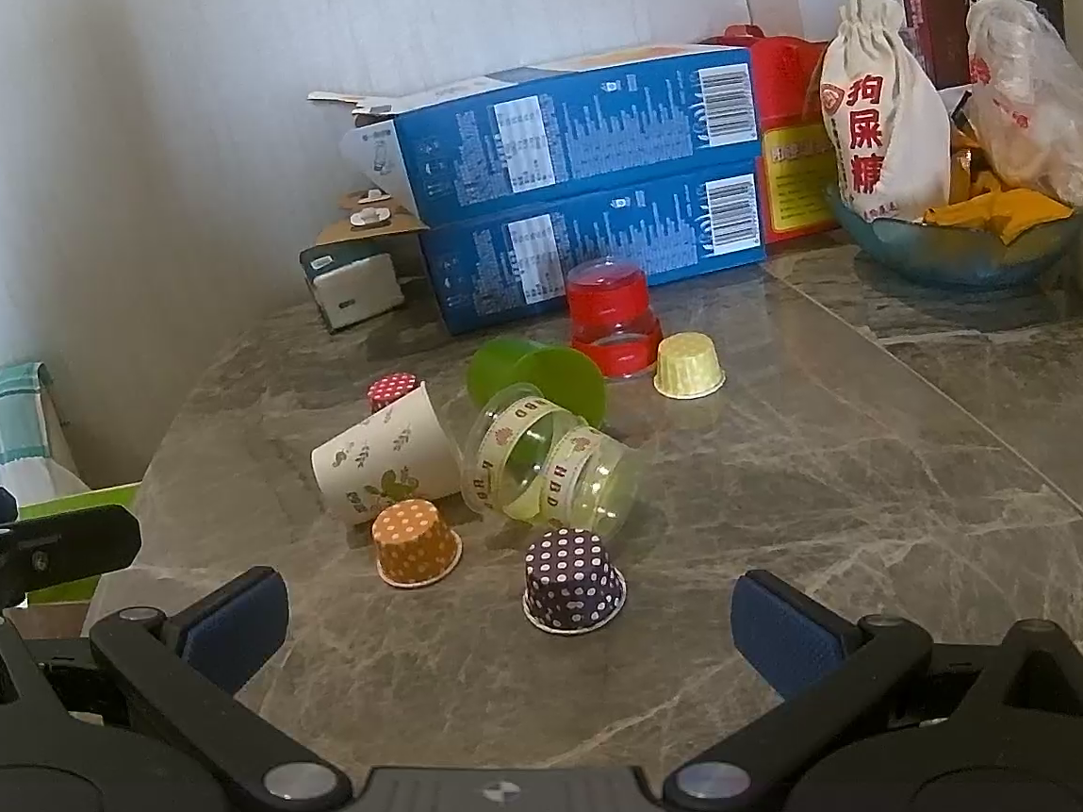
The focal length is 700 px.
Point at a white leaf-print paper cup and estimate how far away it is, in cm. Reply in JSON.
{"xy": [384, 462], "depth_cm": 38.6}
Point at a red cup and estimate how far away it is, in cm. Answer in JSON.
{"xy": [610, 316], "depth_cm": 47.6}
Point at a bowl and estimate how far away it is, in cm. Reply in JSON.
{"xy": [954, 245], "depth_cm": 42.6}
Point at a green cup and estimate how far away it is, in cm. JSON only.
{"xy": [536, 374], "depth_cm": 40.4}
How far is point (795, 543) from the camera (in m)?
0.322
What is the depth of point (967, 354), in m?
0.413
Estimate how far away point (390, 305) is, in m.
0.717
